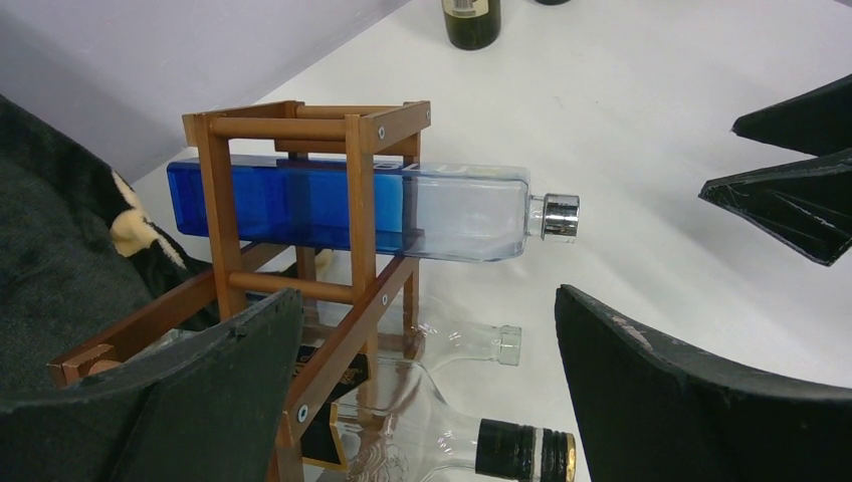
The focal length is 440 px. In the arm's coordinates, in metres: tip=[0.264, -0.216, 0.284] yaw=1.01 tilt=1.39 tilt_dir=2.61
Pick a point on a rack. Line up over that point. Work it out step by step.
Rack: pixel (359, 131)
Spot straight below the gripper: (487, 410)
Gap right in the picture ≈ -0.045 m
Gap up in the picture ≈ 0.116 m
Picture right, in the arm's axes = (cos(yaw), sin(yaw)) = (cos(1.01), sin(1.01)) = (0.532, 0.847)
Picture up, in the arm's axes = (-sin(yaw), cos(yaw)) = (-0.847, 0.532)
Move = gap right × picture right + gap up × picture up = -0.045 × (0.532, 0.847) + 0.116 × (-0.847, 0.532) = (-0.122, 0.024) m
Goal = tip + move = (0.264, -0.216) + (-0.122, 0.024) = (0.142, -0.192) m
Distance to move = √((-0.122)² + 0.024²) = 0.124 m
Lined up before moving (within 0.02 m)? 0.124 ≥ 0.02, so no
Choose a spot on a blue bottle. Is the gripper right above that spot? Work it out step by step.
Blue bottle: pixel (459, 213)
Spot straight below the gripper: (487, 410)
Gap right in the picture ≈ 0.001 m
Gap up in the picture ≈ 0.105 m
Picture right, in the arm's axes = (cos(yaw), sin(yaw)) = (cos(1.01), sin(1.01)) = (0.532, 0.847)
Picture up, in the arm's axes = (-sin(yaw), cos(yaw)) = (-0.847, 0.532)
Move = gap right × picture right + gap up × picture up = 0.001 × (0.532, 0.847) + 0.105 × (-0.847, 0.532) = (-0.088, 0.057) m
Goal = tip + move = (0.264, -0.216) + (-0.088, 0.057) = (0.176, -0.159) m
Distance to move = √((-0.088)² + 0.057²) = 0.105 m
Lined up (within 0.02 m)? 0.105 ≥ 0.02, so no
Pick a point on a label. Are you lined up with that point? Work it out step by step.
Label: pixel (324, 456)
Spot straight below the gripper: (487, 410)
Gap right in the picture ≈ -0.078 m
Gap up in the picture ≈ -0.043 m
Picture right, in the arm's axes = (cos(yaw), sin(yaw)) = (cos(1.01), sin(1.01)) = (0.532, 0.847)
Picture up, in the arm's axes = (-sin(yaw), cos(yaw)) = (-0.847, 0.532)
Move = gap right × picture right + gap up × picture up = -0.078 × (0.532, 0.847) + (-0.043) × (-0.847, 0.532) = (-0.005, -0.089) m
Goal = tip + move = (0.264, -0.216) + (-0.005, -0.089) = (0.259, -0.305) m
Distance to move = √((-0.005)² + (-0.089)²) = 0.089 m
Lined up (within 0.02 m)? 0.089 ≥ 0.02, so no
